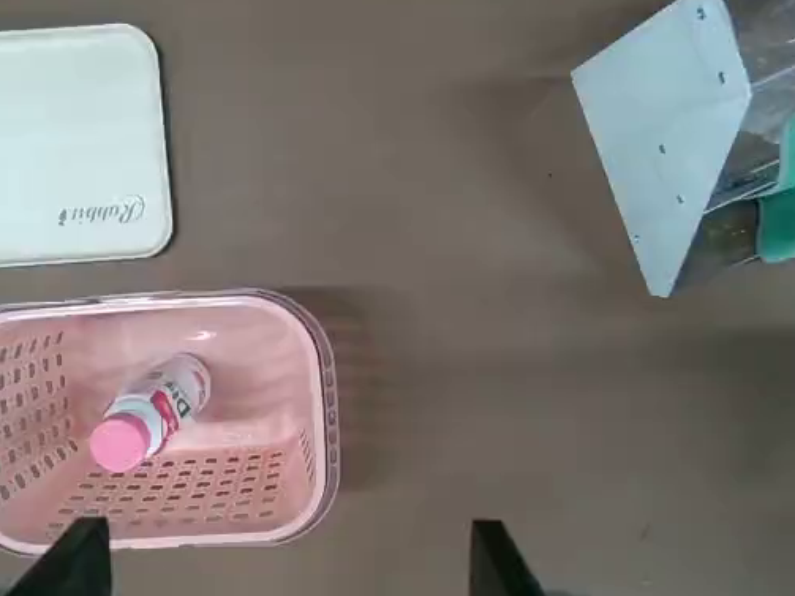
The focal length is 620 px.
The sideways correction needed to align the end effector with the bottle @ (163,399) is 0.126 meters to the left.
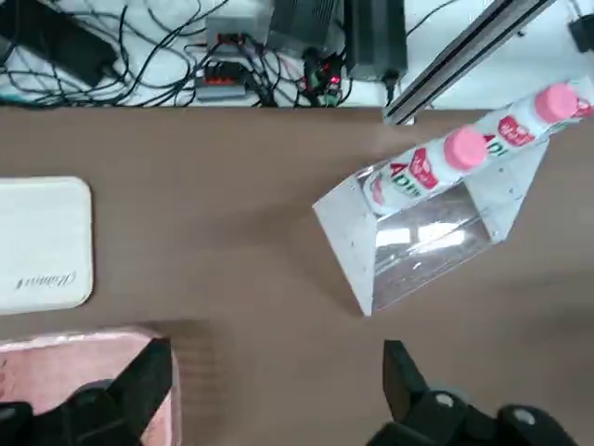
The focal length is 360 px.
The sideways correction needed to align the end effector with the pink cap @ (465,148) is 0.167 meters to the right.
